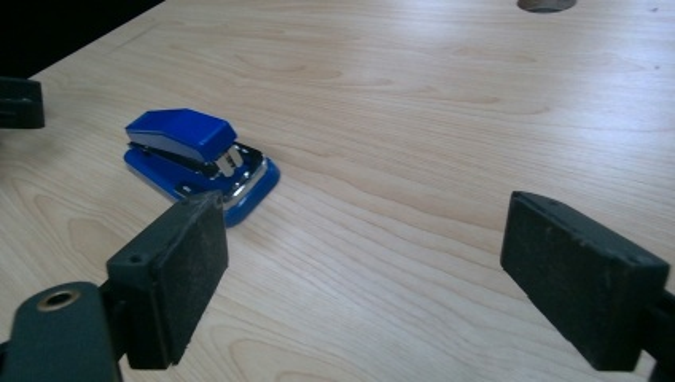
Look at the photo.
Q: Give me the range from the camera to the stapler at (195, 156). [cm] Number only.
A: 19.9
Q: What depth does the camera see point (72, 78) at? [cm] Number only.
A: 42.6
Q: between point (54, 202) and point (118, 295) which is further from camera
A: point (54, 202)
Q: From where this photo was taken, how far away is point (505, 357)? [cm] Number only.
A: 14.2
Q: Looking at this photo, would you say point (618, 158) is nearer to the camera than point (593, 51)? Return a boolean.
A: true
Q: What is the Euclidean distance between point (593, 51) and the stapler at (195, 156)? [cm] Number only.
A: 29.8
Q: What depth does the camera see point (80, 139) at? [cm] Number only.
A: 32.5
